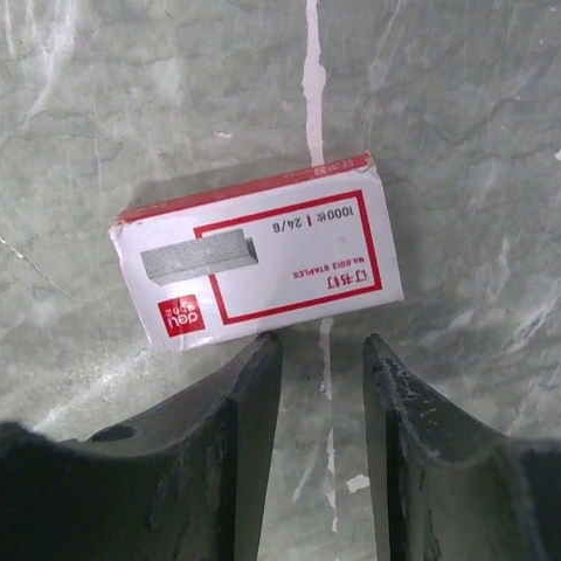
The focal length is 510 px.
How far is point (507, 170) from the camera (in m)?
0.142
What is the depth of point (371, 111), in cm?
13.5
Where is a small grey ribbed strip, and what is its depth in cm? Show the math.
Pixel: (213, 254)
Endpoints: (145, 269), (252, 245)
Apparent size = √((252 - 145)² + (269 - 245)²) = 110 px
Real size ≈ 2.8 cm
Distance = focal length × real size / apparent size = 510 × 2.8 / 110 = 13.0 cm
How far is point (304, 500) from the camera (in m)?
0.171
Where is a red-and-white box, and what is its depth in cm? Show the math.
Pixel: (257, 256)
Endpoints: (128, 286), (390, 225)
Apparent size = √((390 - 128)² + (286 - 225)²) = 269 px
Real size ≈ 6.8 cm
Distance = focal length × real size / apparent size = 510 × 6.8 / 269 = 12.9 cm
